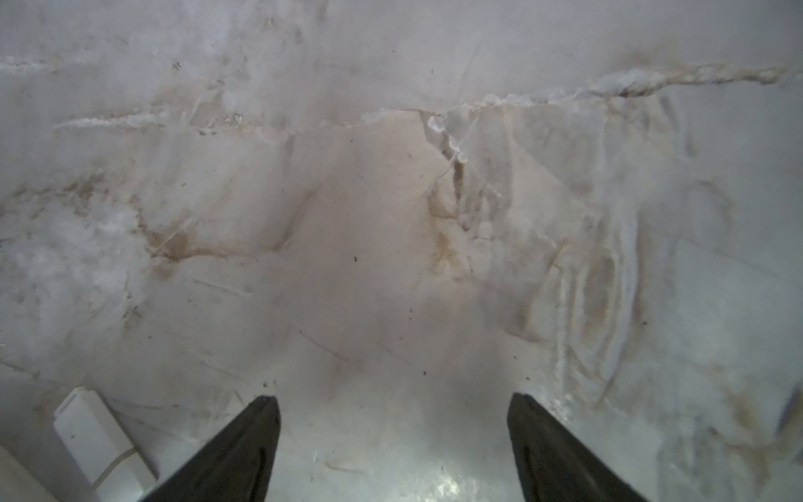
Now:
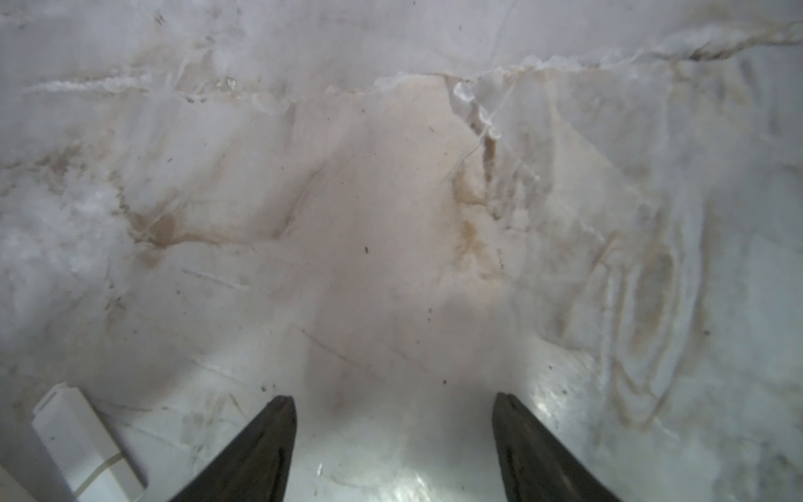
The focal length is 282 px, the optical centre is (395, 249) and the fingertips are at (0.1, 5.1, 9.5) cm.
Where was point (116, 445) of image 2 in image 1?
[130, 441]
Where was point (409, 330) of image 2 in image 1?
[393, 328]
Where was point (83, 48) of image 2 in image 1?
[108, 90]
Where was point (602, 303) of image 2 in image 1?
[557, 300]
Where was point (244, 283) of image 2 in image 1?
[248, 291]
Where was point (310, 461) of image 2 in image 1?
[307, 449]
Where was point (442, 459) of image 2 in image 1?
[424, 443]
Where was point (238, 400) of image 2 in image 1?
[242, 396]
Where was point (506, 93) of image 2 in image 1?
[471, 125]
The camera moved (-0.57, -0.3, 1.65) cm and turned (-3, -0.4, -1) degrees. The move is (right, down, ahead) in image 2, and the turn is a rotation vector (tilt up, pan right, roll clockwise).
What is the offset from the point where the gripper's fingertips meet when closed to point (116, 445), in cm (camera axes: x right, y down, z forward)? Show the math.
In image 1: (130, 441)
Lens distortion: small
With the camera's turn undone = (130, 441) rotated by (3, 0.4, 1) degrees = (139, 415)
Shift in y = 415 - 445 = -30 px
Pixels from centre = 415 - 249 = 166 px
Depth = (focal length * move down - pixels from centre * move ahead) / shift = (282 * (-0.3) - 166 * 1.65) / (-30) = (-84.6 - 273.9) / (-30) = -358.5 / (-30) = 11.9 cm
Right of the camera: about -11.8 cm
Down from the camera: about 7.7 cm
Offset = (right, down, depth) - fingertips = (-11.8, 7.7, 11.9) - (0.1, 5.1, 9.5) = (-11.9, 2.6, 2.4) cm
Is that point where the fingertips would close? no
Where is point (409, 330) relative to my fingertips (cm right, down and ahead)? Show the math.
In image 1: (393, 328)
Lens distortion: small
With the camera's turn undone = (393, 328) rotated by (3, 0.4, 1) degrees = (394, 312)
Shift in y = 312 - 330 = -18 px
Pixels from centre = 312 - 249 = 63 px
Depth = (focal length * move down - pixels from centre * move ahead) / shift = (282 * (-0.3) - 63 * 1.65) / (-18) = (-84.6 - 103.95) / (-18) = -188.55 / (-18) = 10.5 cm
Right of the camera: about 0.5 cm
Down from the camera: about 2.8 cm
Offset = (right, down, depth) - fingertips = (0.5, 2.8, 10.5) - (0.1, 5.1, 9.5) = (0.4, -2.3, 1.0) cm
Is that point where the fingertips would close? no
